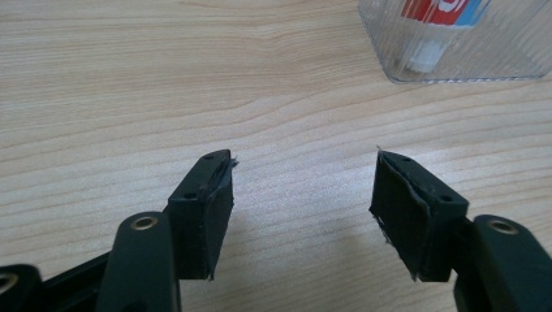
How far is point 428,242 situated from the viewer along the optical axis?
0.071 m

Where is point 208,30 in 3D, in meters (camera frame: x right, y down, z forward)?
(-0.042, -0.079, 0.177)

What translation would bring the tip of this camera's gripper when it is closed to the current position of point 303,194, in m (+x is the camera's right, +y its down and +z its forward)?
(0.003, 0.009, 0.011)

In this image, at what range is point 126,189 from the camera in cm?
12.1

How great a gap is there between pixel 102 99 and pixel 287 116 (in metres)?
0.096

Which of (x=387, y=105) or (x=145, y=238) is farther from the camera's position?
(x=387, y=105)

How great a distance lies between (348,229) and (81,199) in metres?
0.112

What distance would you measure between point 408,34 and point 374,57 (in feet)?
0.103

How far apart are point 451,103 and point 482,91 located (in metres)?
0.024

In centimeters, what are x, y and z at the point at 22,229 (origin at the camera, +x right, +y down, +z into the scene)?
(-9.9, 2.9, 11.0)

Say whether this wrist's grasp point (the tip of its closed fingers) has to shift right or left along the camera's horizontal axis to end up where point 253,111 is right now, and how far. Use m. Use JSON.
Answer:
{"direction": "left", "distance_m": 0.021}

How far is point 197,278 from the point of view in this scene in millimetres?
75

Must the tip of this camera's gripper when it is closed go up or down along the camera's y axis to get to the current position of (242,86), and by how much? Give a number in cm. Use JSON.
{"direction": "up", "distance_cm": 4.6}

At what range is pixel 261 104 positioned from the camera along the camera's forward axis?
149 millimetres

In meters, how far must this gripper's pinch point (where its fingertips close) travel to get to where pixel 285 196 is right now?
0.015

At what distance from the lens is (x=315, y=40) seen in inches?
7.00

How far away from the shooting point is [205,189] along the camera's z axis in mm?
74

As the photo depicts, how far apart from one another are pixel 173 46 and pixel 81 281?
144mm

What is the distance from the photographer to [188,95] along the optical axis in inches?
5.87

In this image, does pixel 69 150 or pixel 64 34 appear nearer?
pixel 69 150

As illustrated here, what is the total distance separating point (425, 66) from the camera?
0.149 meters

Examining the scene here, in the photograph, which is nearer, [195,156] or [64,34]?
[195,156]

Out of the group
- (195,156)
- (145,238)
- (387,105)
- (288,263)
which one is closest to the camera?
(145,238)

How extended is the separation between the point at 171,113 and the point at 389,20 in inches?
5.06

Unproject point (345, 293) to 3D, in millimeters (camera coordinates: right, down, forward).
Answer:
(26, 51, 105)

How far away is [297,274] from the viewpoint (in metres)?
0.107

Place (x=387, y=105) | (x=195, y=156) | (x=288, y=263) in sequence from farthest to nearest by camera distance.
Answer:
1. (x=387, y=105)
2. (x=195, y=156)
3. (x=288, y=263)
